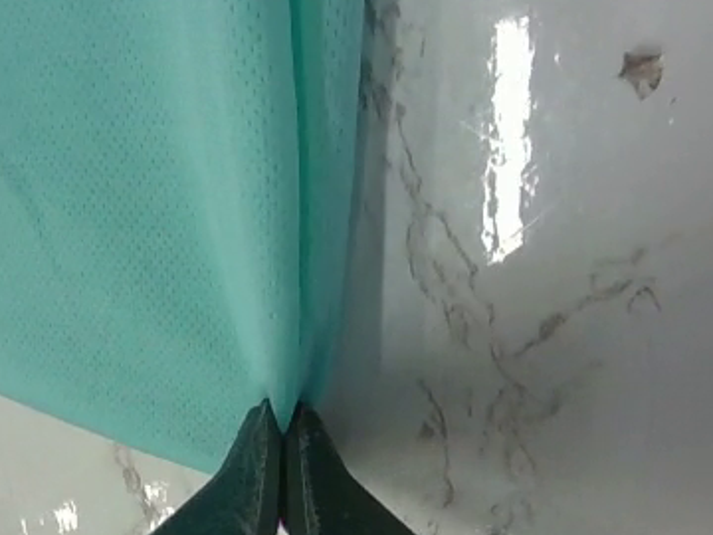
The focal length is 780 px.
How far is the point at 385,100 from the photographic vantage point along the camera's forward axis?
119 mm

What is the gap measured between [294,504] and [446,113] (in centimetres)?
5.9

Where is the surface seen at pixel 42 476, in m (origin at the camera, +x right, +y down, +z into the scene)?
(-0.092, 0.061, 0.216)

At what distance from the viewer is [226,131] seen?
0.414ft

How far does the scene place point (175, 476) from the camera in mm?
180

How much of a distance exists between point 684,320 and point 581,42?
3.9 centimetres

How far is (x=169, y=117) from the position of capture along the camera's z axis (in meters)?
0.138

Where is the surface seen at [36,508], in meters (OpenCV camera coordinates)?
(-0.097, 0.073, 0.225)

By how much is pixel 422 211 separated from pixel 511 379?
30 mm

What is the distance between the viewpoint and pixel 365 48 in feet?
0.389

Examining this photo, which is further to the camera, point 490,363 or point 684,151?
point 490,363

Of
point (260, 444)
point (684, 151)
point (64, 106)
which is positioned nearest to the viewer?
point (684, 151)

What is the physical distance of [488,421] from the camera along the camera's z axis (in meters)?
0.127

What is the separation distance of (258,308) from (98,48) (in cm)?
5.8

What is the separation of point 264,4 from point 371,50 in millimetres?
17

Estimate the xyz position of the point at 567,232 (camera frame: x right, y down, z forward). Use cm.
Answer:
(2.9, -0.5, 11.1)

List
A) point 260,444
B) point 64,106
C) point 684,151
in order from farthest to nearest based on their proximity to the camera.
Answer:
1. point 64,106
2. point 260,444
3. point 684,151

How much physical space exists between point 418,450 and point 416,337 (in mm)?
22

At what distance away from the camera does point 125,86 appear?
142 millimetres

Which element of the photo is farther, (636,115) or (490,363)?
(490,363)

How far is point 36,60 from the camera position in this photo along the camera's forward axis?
0.500 feet

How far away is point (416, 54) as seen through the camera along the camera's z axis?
4.51 inches

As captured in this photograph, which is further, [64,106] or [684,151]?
[64,106]
